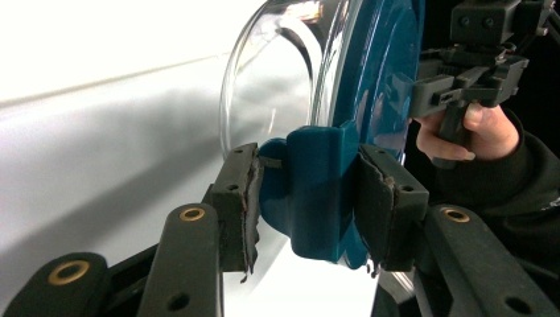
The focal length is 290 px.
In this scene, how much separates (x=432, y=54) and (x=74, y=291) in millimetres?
295

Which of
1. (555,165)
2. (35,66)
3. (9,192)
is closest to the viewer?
(9,192)

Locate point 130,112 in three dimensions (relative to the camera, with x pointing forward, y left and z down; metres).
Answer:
(0.202, 0.106, -0.032)

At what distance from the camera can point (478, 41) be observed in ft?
0.77

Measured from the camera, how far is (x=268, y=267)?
20.6 cm

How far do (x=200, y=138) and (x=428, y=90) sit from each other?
170 mm

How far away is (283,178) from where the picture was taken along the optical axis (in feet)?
0.33

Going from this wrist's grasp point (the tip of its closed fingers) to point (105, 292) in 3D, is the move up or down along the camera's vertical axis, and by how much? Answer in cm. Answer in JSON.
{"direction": "down", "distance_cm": 1.8}

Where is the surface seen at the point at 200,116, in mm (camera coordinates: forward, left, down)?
(243, 68, -36)

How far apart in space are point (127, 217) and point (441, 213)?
0.528ft

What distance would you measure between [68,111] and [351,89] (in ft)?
0.57

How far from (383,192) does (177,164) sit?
0.16m

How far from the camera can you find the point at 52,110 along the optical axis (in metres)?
0.17

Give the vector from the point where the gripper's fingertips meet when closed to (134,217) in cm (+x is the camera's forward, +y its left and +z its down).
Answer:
(5.3, 9.5, 2.7)

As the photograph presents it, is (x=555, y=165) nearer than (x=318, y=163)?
No

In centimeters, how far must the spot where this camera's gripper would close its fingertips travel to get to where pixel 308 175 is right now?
2.0

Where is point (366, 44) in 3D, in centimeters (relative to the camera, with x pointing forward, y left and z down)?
(9.3, -2.8, -3.7)

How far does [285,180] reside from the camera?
0.10 metres

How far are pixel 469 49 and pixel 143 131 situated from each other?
0.27m

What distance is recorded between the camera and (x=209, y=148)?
0.23 meters

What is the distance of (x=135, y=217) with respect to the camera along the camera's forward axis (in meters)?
0.17

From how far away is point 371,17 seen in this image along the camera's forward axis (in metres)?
0.09

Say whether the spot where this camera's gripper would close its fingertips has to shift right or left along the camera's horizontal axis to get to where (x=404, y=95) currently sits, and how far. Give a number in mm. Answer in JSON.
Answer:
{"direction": "right", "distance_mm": 69}

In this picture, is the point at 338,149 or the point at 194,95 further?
the point at 194,95

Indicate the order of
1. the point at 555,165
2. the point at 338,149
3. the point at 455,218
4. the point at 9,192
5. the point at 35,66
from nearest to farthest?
the point at 455,218, the point at 338,149, the point at 9,192, the point at 35,66, the point at 555,165

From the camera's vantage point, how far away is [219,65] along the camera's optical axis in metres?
0.30

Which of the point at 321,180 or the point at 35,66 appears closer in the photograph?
the point at 321,180
